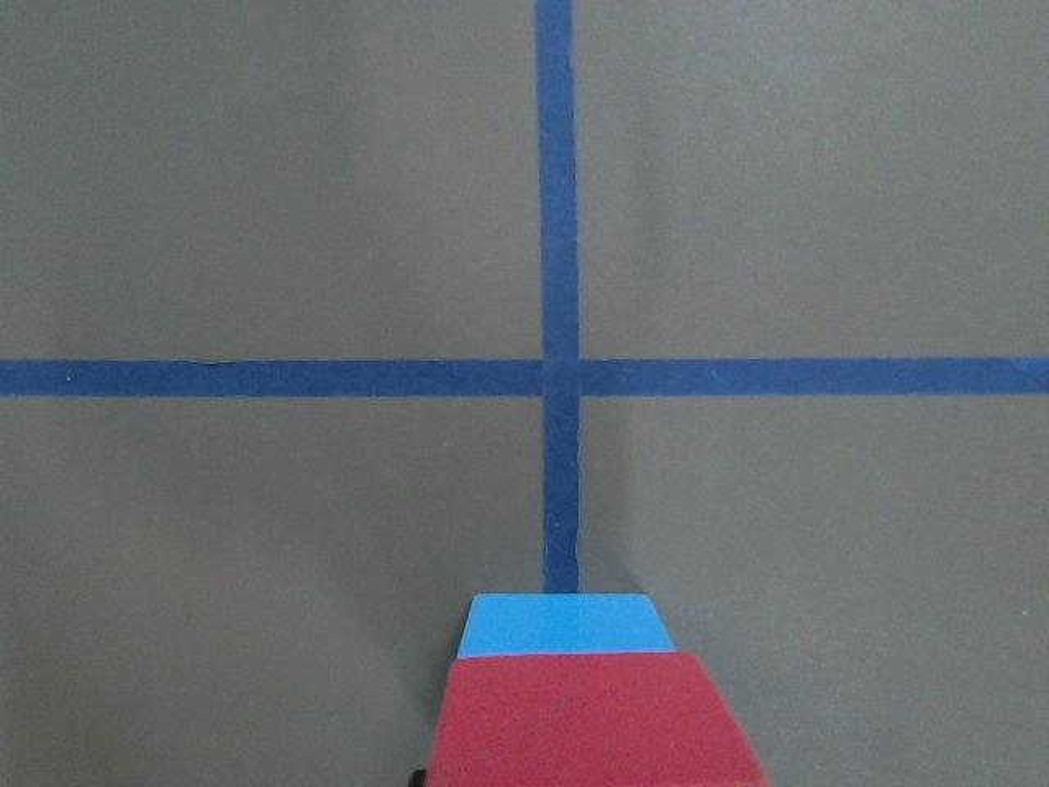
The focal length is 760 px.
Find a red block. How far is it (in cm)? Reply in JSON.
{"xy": [590, 722], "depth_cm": 13.4}
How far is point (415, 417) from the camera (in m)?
0.210
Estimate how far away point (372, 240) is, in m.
0.208
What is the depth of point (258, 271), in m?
0.210
